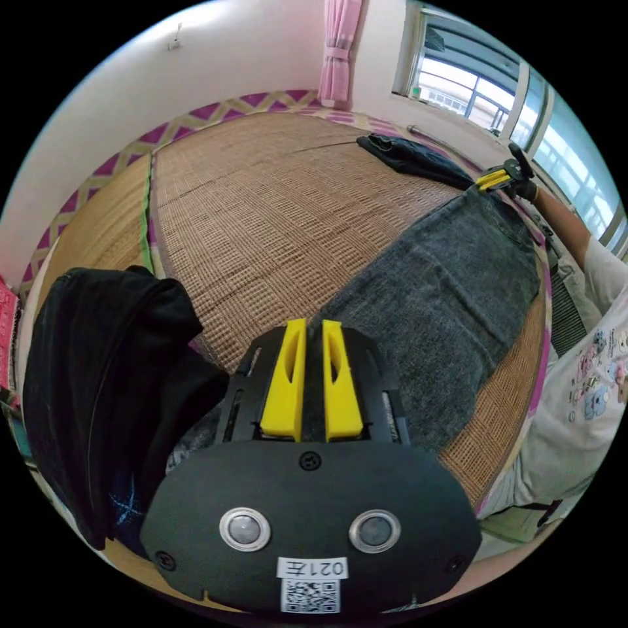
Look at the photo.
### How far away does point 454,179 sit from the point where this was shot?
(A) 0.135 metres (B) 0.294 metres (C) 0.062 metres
B

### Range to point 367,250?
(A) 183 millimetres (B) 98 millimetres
A

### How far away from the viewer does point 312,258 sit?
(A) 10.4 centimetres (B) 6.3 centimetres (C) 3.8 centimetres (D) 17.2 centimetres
D

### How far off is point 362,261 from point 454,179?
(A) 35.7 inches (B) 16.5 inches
B

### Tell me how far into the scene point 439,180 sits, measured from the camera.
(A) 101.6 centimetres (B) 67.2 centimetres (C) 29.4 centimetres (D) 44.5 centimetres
C

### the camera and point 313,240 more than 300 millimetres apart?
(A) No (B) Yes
A

